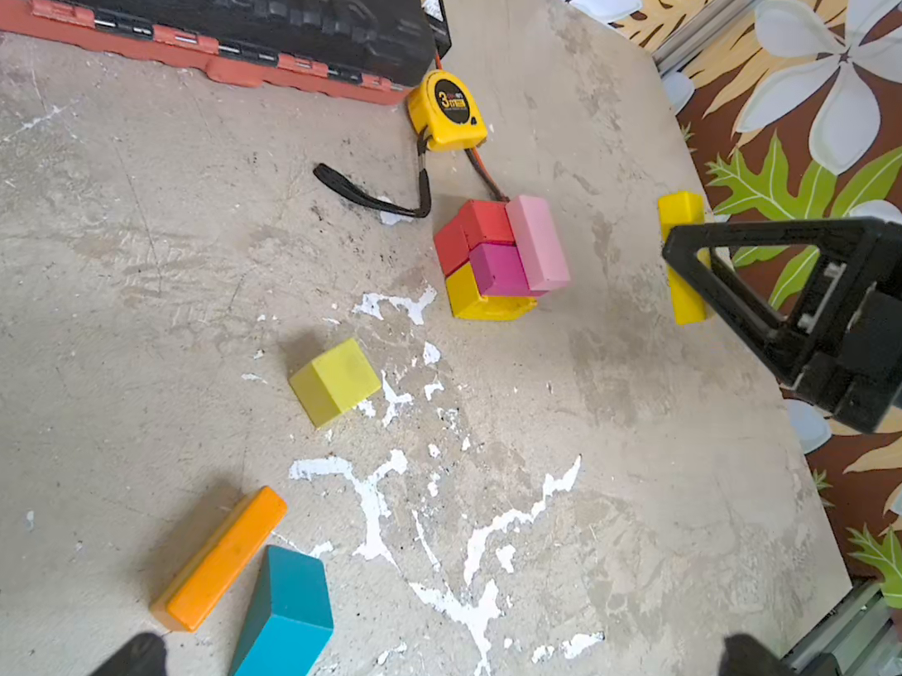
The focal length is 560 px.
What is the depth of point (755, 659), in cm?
8.7
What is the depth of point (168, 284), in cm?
27.5
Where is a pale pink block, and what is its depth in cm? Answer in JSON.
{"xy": [537, 241], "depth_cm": 37.4}
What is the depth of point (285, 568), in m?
0.26
